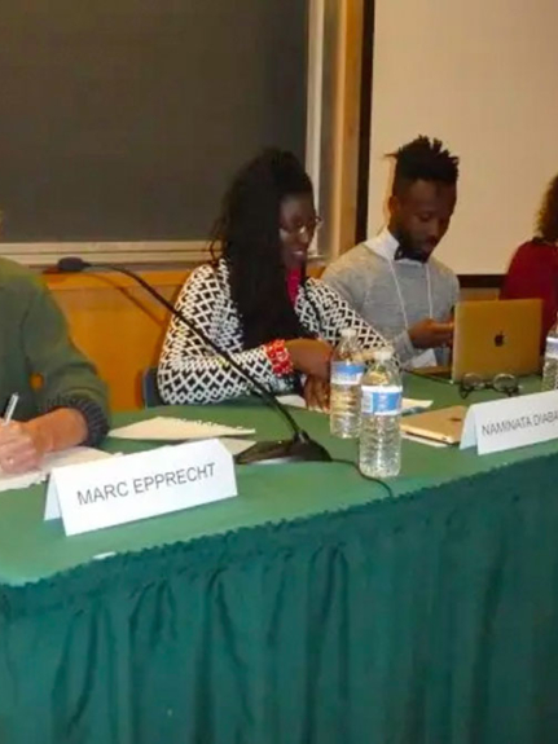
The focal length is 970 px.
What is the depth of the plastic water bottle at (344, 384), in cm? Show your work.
Edges: (352, 328), (340, 438)
Physical size ~ 19.1 cm
Size in pixels = sqrt((352 - 340)**2 + (438 - 328)**2) = 111 px
Distance = focal length * physical size / size in pixels = 970 * 19.1 / 111 = 166.9 cm
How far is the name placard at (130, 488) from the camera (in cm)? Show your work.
Edges: (46, 506), (234, 467)
Physical size ~ 24.1 cm
Size in pixels = sqrt((234 - 46)**2 + (506 - 467)**2) = 192 px
Distance = focal length * physical size / size in pixels = 970 * 24.1 / 192 = 121.8 cm
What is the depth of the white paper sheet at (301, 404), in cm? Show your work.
Edges: (280, 402), (431, 406)
Physical size ~ 29.5 cm
Size in pixels = sqrt((431 - 280)**2 + (406 - 402)**2) = 151 px
Distance = focal length * physical size / size in pixels = 970 * 29.5 / 151 = 189.5 cm
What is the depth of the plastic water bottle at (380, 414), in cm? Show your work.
Edges: (382, 348), (380, 480)
Physical size ~ 19.9 cm
Size in pixels = sqrt((382 - 380)**2 + (480 - 348)**2) = 132 px
Distance = focal length * physical size / size in pixels = 970 * 19.9 / 132 = 146.2 cm
